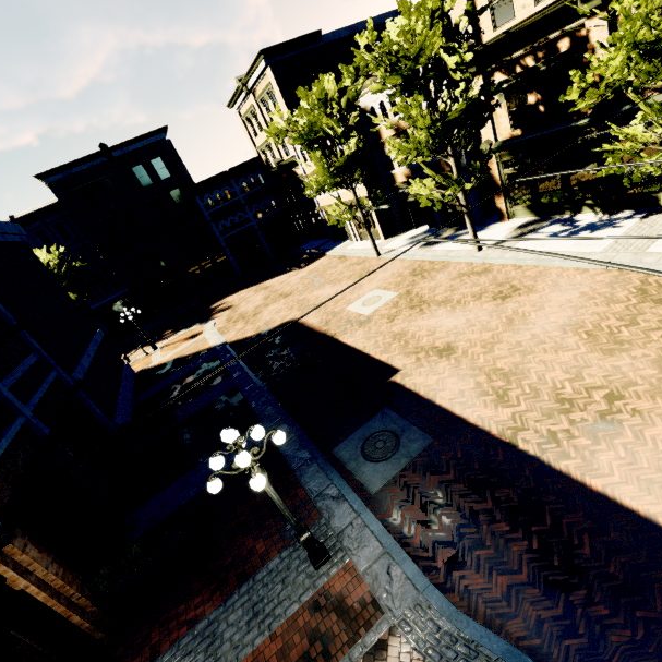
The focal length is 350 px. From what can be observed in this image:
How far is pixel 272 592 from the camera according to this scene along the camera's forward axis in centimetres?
695

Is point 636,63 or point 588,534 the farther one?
point 636,63

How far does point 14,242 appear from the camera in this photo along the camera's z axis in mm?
18019

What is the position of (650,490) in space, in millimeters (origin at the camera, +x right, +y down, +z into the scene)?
(5420, 2698, 5862)

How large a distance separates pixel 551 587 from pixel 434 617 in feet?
6.10

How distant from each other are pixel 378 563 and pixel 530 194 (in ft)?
58.1

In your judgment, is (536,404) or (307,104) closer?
(536,404)

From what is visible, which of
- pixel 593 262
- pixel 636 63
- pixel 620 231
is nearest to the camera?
pixel 593 262

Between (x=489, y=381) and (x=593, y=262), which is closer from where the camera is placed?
(x=593, y=262)

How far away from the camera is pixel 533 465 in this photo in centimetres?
705

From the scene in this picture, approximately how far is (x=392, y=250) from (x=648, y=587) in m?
20.1

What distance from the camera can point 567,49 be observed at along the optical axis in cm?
1284

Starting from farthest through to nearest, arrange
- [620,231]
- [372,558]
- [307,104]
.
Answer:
[307,104] → [620,231] → [372,558]

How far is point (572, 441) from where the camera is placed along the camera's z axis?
7.14m

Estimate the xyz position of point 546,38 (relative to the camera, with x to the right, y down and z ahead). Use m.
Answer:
(8.18, -11.08, 13.11)

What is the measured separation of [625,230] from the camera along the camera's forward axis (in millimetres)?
12916

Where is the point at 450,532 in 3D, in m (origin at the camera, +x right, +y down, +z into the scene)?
(2.29, 3.84, 6.63)

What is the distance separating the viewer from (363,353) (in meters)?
13.5

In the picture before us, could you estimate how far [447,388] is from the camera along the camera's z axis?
32.7ft

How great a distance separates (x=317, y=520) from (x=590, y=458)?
18.9 feet

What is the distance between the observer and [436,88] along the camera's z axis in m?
12.9

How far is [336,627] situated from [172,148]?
1508 inches

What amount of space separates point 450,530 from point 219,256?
35.7 meters
